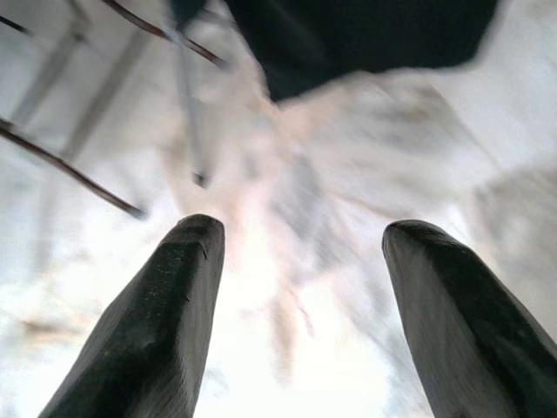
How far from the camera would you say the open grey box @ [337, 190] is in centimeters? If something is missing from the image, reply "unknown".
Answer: unknown
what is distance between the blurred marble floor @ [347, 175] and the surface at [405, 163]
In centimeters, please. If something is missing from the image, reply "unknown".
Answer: Approx. 12.7 centimetres.
